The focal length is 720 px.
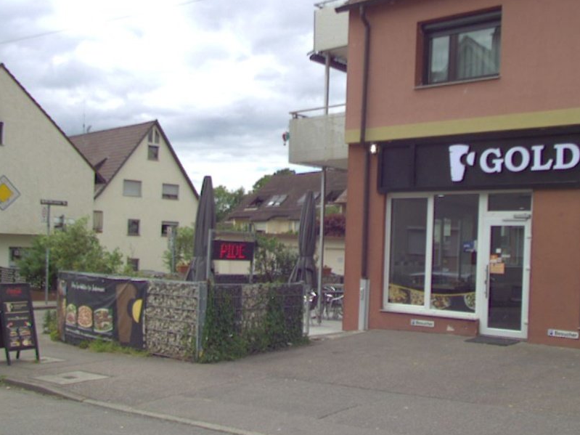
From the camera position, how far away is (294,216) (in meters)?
74.7

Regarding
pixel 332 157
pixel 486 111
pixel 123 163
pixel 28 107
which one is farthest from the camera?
pixel 123 163

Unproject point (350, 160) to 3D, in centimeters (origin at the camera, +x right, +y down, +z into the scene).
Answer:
(136, -125, 1649)

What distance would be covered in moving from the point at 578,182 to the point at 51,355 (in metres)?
9.68

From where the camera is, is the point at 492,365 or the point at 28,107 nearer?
the point at 492,365

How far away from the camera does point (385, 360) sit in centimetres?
1144

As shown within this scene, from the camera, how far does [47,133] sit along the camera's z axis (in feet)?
116

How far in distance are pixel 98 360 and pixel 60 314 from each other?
556cm

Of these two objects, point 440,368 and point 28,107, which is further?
point 28,107

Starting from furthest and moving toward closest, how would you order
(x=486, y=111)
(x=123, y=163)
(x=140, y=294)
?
(x=123, y=163), (x=486, y=111), (x=140, y=294)

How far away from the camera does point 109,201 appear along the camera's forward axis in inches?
1960

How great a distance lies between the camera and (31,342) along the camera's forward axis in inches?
452

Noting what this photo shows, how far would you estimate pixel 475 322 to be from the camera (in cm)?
1341

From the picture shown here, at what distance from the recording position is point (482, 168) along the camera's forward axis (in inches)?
529

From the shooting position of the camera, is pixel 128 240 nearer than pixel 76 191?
No

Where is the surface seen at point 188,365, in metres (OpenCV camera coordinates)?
(-1.62, 2.29, 11.38)

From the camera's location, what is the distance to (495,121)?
523 inches

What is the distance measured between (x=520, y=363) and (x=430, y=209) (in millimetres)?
4008

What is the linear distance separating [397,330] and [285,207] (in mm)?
64055

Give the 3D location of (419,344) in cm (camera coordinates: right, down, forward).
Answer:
(231, 221, 1296)

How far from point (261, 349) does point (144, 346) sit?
78.3 inches

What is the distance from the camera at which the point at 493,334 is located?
13284 millimetres

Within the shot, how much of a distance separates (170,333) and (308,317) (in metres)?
2.88
